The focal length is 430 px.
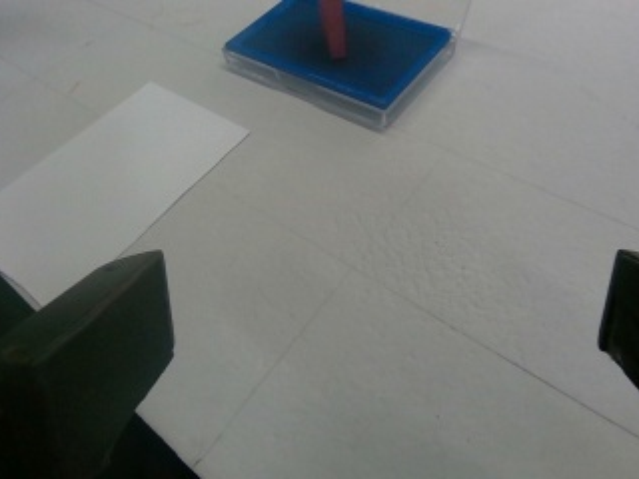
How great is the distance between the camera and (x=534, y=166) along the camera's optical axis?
228mm

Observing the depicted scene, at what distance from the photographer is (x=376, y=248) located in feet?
0.700

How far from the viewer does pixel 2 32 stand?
38.8cm

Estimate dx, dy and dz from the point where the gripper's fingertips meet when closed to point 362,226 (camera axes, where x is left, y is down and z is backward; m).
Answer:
(-0.007, -0.015, -0.110)

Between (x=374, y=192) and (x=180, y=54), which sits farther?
(x=180, y=54)

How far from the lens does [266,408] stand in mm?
179

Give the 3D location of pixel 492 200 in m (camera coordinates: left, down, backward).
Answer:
(-0.090, -0.020, -0.219)

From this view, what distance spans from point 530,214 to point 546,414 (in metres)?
0.096

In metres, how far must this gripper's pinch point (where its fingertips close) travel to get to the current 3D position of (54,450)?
0.075

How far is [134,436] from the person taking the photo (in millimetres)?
179

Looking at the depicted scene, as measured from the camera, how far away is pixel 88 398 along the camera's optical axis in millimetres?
66

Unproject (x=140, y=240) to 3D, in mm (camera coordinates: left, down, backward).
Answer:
(96, 1, -239)

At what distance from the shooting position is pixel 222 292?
0.699 feet

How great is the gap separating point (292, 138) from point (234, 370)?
0.463 feet

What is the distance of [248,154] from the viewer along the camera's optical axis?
26.3 centimetres

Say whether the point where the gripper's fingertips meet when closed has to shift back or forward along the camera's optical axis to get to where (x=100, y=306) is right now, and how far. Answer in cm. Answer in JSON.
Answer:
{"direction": "back", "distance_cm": 4.3}

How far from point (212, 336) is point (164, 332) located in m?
0.116

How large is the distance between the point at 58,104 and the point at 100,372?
0.317 m

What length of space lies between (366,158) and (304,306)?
96mm

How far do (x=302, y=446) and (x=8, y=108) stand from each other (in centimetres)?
32.2

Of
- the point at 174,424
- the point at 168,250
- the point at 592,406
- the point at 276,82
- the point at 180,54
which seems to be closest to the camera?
the point at 592,406

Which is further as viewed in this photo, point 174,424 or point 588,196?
point 588,196

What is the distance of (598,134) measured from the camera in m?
0.234

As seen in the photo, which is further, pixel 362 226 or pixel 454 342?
pixel 362 226

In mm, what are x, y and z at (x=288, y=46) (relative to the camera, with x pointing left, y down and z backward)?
(20, -130, -292)

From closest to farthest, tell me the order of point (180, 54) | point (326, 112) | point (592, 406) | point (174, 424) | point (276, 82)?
1. point (592, 406)
2. point (174, 424)
3. point (326, 112)
4. point (276, 82)
5. point (180, 54)

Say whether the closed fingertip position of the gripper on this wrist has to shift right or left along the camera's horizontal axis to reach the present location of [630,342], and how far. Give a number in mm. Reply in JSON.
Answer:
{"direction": "right", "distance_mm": 44}
